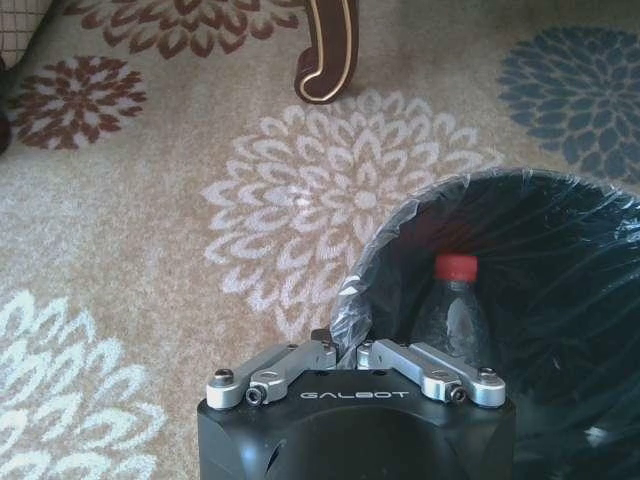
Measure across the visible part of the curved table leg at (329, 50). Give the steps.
Actual size ≈ 6.8 cm
Edges: (309, 48), (356, 54)
Apparent size = √((356 - 309)² + (54 - 48)²) = 47 px
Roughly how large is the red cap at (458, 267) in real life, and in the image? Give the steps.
Actual size ≈ 2.6 cm
Edges: (435, 265), (477, 269)
Apparent size = √((477 - 435)² + (269 - 265)²) = 42 px
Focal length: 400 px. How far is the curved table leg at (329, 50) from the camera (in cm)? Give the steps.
Distance from the camera = focal length × actual size / apparent size = 400 × 6.8 / 47 = 57.9 cm
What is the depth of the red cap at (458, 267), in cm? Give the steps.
Distance from the camera = focal length × actual size / apparent size = 400 × 2.6 / 42 = 24.8 cm
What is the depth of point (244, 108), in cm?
64.3
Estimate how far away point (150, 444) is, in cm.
41.6
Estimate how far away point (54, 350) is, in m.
0.46
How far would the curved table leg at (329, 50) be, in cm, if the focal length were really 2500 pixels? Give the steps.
Distance from the camera = focal length × actual size / apparent size = 2500 × 6.8 / 47 = 361.7 cm
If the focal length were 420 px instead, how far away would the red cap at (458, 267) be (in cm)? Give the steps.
Distance from the camera = focal length × actual size / apparent size = 420 × 2.6 / 42 = 26.0 cm
